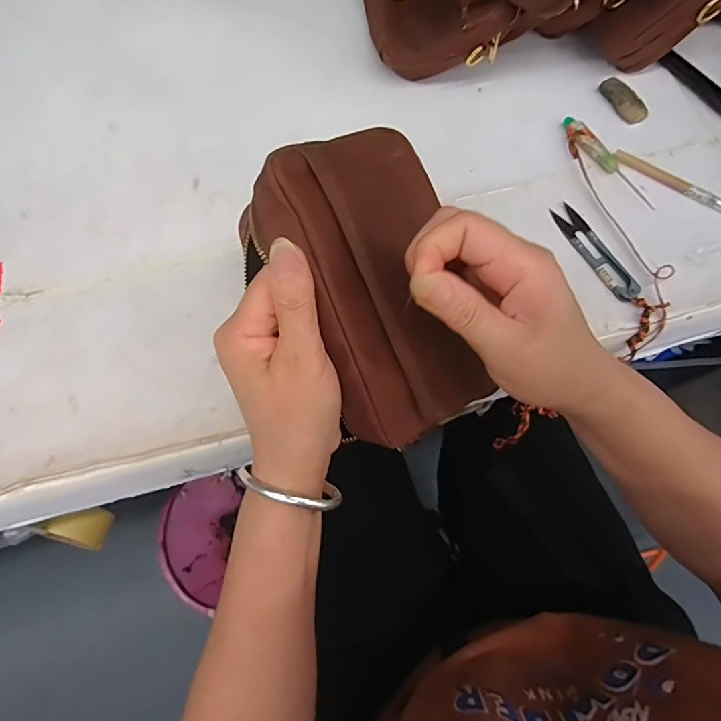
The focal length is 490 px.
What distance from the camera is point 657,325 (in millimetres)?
390

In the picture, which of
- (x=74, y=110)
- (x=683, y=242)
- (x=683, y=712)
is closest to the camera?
(x=683, y=712)

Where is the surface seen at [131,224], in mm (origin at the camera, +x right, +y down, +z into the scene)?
(-198, -118, 424)

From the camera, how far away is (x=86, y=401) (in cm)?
36.5

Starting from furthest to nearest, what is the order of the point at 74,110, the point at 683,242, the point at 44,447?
the point at 74,110
the point at 683,242
the point at 44,447

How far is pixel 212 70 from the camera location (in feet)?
1.633

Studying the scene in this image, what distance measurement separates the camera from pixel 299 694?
0.292 m

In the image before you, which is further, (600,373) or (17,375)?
(17,375)

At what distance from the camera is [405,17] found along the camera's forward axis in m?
0.465

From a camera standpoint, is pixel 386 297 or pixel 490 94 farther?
pixel 490 94

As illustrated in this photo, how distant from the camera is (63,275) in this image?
404 millimetres

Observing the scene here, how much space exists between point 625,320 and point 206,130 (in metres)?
0.410

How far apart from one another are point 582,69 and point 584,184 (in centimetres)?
14.5

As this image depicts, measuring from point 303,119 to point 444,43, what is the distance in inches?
5.70

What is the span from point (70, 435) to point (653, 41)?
0.606m

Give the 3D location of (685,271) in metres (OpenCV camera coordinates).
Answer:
(0.271, -0.074, 0.407)

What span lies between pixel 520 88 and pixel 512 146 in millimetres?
76

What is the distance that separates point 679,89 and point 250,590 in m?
0.583

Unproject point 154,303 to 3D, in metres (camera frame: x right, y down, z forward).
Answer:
(-0.167, -0.046, 0.396)

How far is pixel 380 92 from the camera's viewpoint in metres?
0.477

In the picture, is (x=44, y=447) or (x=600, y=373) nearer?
(x=600, y=373)

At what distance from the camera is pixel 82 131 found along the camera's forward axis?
18.10 inches

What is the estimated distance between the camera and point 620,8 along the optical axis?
453mm
